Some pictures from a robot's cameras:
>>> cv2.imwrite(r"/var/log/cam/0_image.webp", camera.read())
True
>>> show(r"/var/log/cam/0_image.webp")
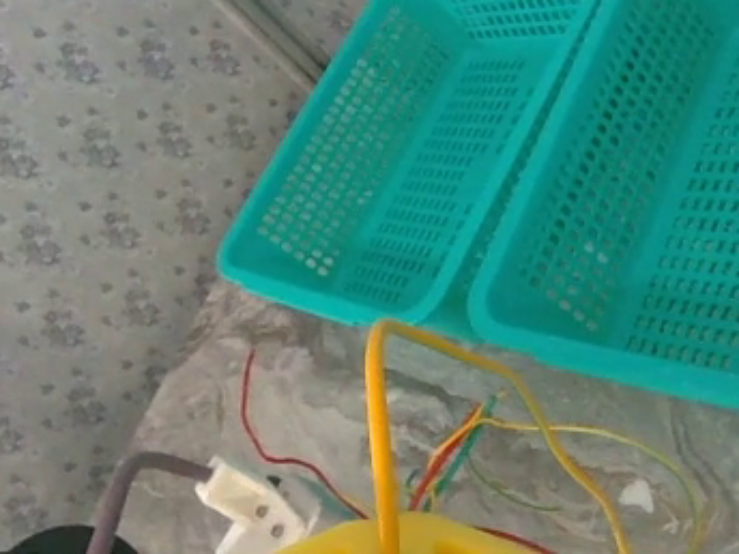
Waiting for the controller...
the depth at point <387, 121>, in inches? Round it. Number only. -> 30
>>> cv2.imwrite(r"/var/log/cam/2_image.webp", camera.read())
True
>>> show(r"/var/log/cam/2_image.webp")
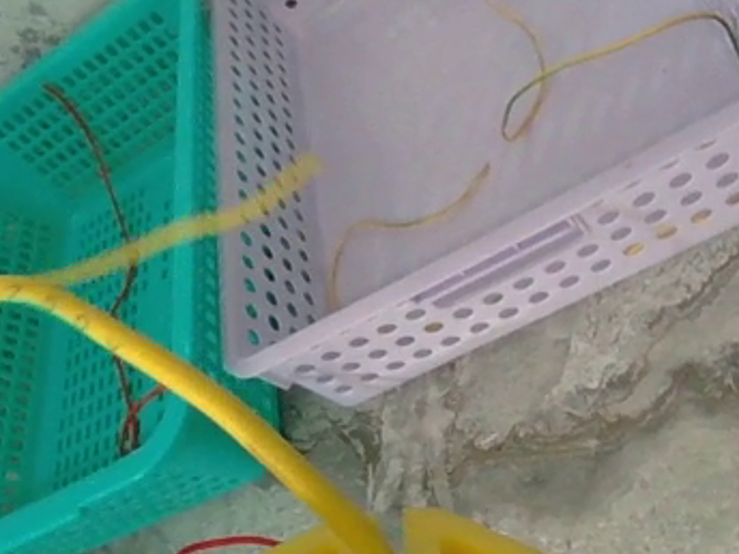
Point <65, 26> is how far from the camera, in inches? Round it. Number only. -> 23
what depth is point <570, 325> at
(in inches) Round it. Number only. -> 15
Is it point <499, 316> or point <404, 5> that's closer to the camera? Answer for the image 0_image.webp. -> point <499, 316>
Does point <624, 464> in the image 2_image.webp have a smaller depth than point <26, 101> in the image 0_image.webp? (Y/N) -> Y.
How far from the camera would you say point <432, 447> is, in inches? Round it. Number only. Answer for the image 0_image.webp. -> 24
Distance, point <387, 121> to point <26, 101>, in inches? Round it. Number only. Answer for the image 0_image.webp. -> 14
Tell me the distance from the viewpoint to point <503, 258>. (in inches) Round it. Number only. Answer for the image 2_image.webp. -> 13
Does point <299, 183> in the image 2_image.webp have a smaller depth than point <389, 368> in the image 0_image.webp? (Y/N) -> Y.
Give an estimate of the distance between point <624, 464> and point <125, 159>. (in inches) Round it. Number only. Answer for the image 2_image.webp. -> 18
